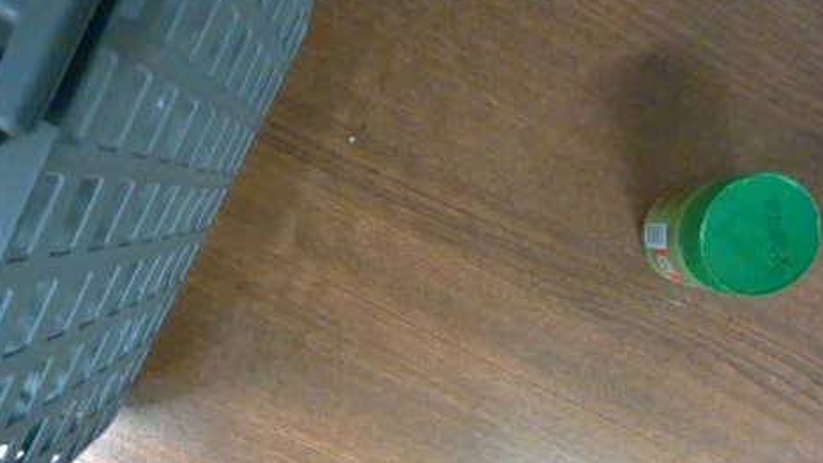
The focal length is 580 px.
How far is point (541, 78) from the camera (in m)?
0.377
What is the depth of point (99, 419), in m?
0.359
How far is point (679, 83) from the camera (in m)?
0.376
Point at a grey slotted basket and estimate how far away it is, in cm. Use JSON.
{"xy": [75, 214], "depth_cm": 18.3}
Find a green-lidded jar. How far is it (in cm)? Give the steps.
Position in the image: (735, 234)
Edge pixels: (732, 179), (732, 294)
Apparent size = 294 - 179 = 115 px
True size ≈ 6.1 cm
Distance = focal length · true size / apparent size = 580 · 6.1 / 115 = 30.8 cm
